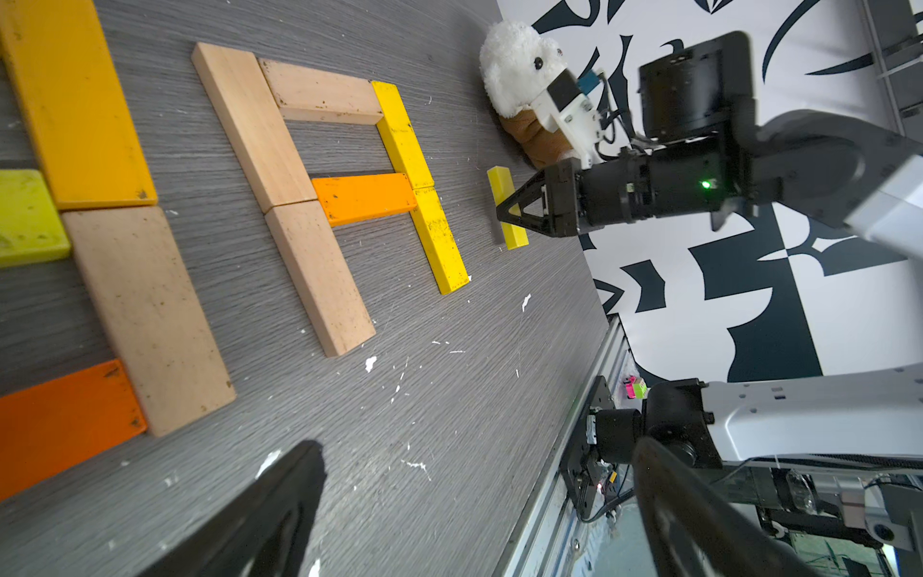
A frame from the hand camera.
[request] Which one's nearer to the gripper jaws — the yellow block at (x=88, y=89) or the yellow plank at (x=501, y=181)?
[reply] The yellow block.
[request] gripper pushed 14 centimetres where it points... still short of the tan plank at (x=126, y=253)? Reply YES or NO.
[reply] NO.
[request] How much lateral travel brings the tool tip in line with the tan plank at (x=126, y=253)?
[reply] 14.2 centimetres to the left, approximately.
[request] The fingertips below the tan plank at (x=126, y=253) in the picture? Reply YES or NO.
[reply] YES.
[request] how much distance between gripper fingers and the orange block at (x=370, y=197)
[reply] My estimate: 19.7 centimetres.
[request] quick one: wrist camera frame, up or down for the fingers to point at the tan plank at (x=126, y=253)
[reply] The gripper should go up.
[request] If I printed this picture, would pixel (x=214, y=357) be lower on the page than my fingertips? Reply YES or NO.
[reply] NO.
